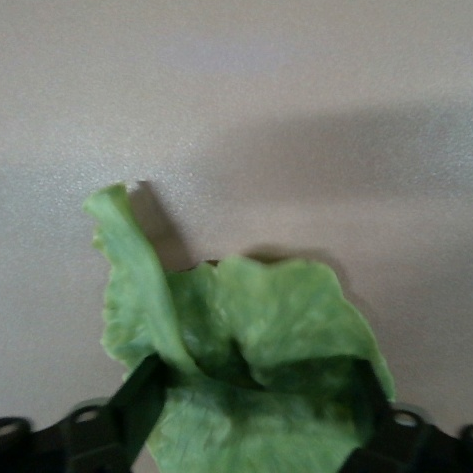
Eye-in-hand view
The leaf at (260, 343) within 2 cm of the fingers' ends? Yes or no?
No.
